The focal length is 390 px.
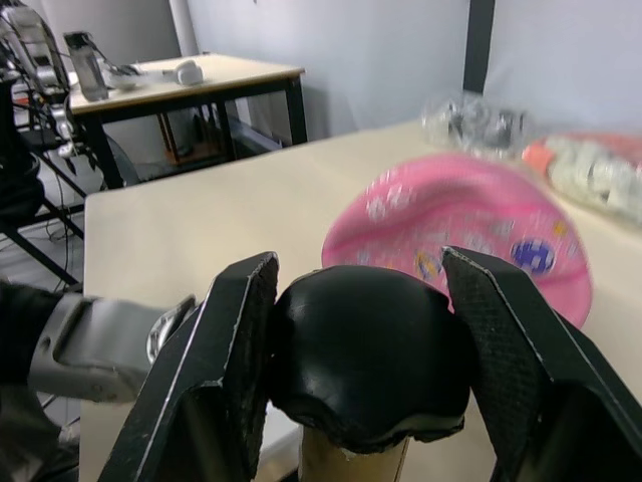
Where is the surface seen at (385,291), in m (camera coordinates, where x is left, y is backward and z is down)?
(-0.013, -0.082, 0.011)

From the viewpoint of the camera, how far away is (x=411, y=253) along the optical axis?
28.8 centimetres

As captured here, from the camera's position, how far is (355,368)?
2.67 inches

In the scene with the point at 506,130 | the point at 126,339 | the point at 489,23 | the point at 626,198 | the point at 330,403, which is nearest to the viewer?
the point at 330,403

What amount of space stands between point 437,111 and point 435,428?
763mm

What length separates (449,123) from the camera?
73.2 cm

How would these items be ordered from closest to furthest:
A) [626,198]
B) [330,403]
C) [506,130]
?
[330,403]
[626,198]
[506,130]

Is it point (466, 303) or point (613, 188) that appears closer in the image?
point (466, 303)

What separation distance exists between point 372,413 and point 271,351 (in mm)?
24

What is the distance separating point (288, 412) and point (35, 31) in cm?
172.5

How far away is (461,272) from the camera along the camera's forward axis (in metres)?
0.086

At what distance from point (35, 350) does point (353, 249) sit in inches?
8.34

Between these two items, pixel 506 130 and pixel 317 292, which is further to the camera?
pixel 506 130

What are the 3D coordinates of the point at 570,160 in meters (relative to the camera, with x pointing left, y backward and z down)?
(-0.328, -0.518, -0.101)

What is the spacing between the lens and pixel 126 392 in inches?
9.60

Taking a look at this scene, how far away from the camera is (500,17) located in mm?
864

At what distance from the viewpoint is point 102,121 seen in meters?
1.180

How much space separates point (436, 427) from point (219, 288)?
46 mm

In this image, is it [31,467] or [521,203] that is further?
[31,467]

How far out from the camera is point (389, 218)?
11.23 inches

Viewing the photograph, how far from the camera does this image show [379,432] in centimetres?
6.2

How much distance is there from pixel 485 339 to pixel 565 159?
554mm

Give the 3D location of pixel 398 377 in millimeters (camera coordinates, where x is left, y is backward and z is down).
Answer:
(-13, -68, 24)
